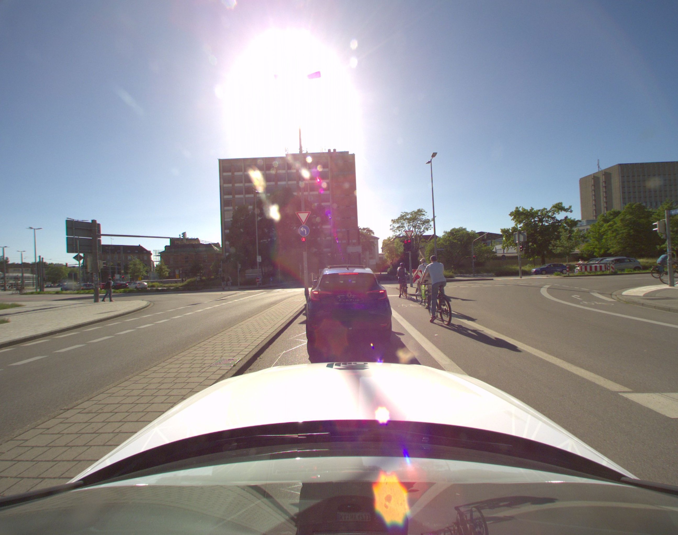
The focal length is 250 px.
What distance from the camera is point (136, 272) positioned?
61.7 meters

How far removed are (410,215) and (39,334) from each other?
222ft

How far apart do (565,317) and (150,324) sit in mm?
12578

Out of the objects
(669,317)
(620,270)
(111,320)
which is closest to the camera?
(669,317)

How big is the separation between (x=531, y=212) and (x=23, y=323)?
5843 cm

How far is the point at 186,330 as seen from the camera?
6.89 m

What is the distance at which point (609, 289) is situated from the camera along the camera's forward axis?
12.4 m

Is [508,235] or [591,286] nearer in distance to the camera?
[591,286]

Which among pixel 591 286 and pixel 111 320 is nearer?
pixel 111 320

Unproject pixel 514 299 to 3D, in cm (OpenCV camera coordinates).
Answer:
(725, 141, 1080)

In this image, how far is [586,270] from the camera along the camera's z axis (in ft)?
76.8

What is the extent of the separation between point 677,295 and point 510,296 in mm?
5402

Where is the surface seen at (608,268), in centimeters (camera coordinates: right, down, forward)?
(2416, 27, 2313)

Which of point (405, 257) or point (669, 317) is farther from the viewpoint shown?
point (405, 257)

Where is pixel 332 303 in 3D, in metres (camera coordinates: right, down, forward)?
(-0.22, 0.72, 5.01)

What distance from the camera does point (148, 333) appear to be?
6.83 metres

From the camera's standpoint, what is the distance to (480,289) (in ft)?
49.5

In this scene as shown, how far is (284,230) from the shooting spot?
5092 cm

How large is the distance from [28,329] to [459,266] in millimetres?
57381

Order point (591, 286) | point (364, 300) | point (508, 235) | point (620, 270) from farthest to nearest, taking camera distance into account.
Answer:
1. point (508, 235)
2. point (620, 270)
3. point (591, 286)
4. point (364, 300)

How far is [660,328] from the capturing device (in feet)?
18.9

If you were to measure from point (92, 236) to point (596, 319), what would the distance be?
2905 cm

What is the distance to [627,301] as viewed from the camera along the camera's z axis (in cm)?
941
